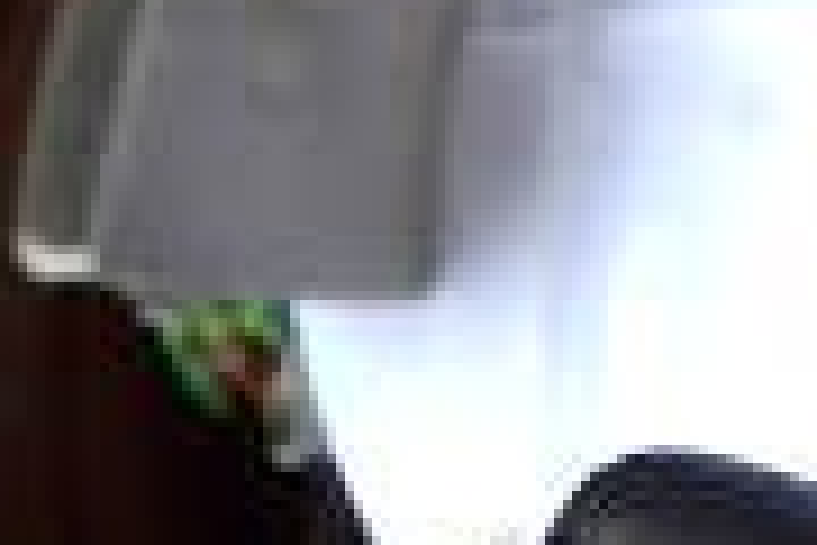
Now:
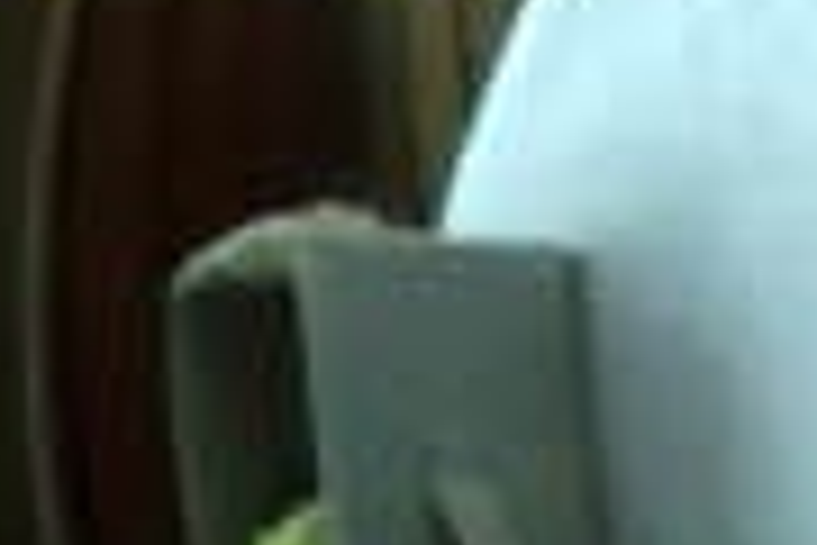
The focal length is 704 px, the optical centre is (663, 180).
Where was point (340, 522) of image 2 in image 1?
out of view
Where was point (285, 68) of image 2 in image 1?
out of view
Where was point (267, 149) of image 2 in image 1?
out of view
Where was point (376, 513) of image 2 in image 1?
out of view
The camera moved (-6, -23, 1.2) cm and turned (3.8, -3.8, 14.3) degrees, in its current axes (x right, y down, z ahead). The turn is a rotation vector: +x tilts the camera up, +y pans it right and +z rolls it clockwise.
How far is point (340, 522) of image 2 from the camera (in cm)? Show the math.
Match in image 1: out of view, so can't triangulate
Estimated depth ~ 23.7 cm
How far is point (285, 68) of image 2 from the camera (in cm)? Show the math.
Match in image 1: out of view, so can't triangulate
Estimated depth ~ 123.2 cm
